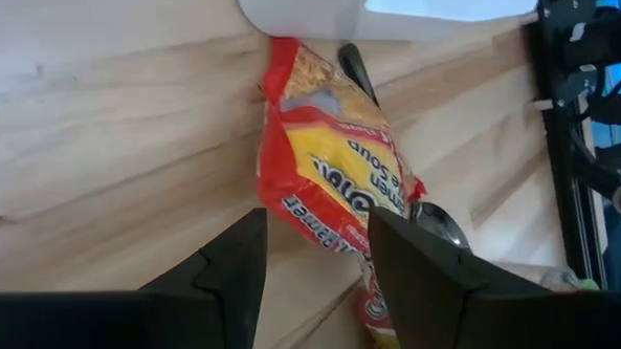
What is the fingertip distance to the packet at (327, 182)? 1.4 in
